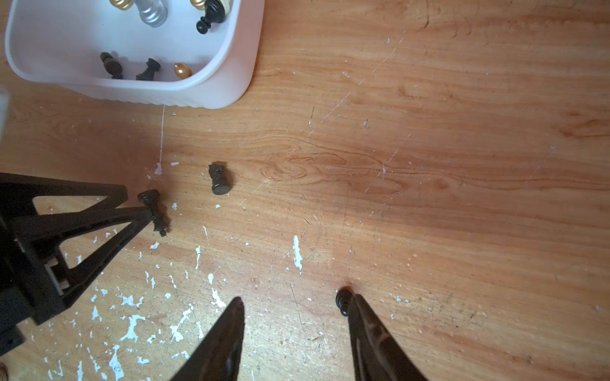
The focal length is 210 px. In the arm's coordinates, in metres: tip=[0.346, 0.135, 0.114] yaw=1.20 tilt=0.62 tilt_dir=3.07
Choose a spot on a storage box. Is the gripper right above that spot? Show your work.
Storage box: pixel (231, 78)
Spot straight below the gripper: (322, 261)
Error right in the picture ~ -0.073 m
Error up in the picture ~ 0.146 m
Picture right, in the arm's axes = (cos(yaw), sin(yaw)) = (cos(1.20), sin(1.20)) = (0.362, 0.932)
Picture up, in the arm's axes = (-sin(yaw), cos(yaw)) = (-0.932, 0.362)
Move = error right * picture right + error up * picture up = -0.073 * (0.362, 0.932) + 0.146 * (-0.932, 0.362) = (-0.162, -0.015) m
Target = tip + move = (0.346, 0.135) + (-0.162, -0.015) = (0.184, 0.120) m
Length of the move = sqrt((-0.162)**2 + (-0.015)**2) = 0.163 m
Lined up (within 0.02 m)? 0.163 >= 0.02, so no
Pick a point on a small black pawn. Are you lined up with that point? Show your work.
Small black pawn: pixel (343, 300)
Spot straight below the gripper: (322, 261)
Error right in the picture ~ 0.018 m
Error up in the picture ~ -0.027 m
Picture right, in the arm's axes = (cos(yaw), sin(yaw)) = (cos(1.20), sin(1.20)) = (0.362, 0.932)
Picture up, in the arm's axes = (-sin(yaw), cos(yaw)) = (-0.932, 0.362)
Move = error right * picture right + error up * picture up = 0.018 * (0.362, 0.932) + (-0.027) * (-0.932, 0.362) = (0.032, 0.007) m
Target = tip + move = (0.346, 0.135) + (0.032, 0.007) = (0.378, 0.142) m
Length of the move = sqrt(0.032**2 + 0.007**2) = 0.033 m
Lined up (within 0.02 m)? 0.033 >= 0.02, so no
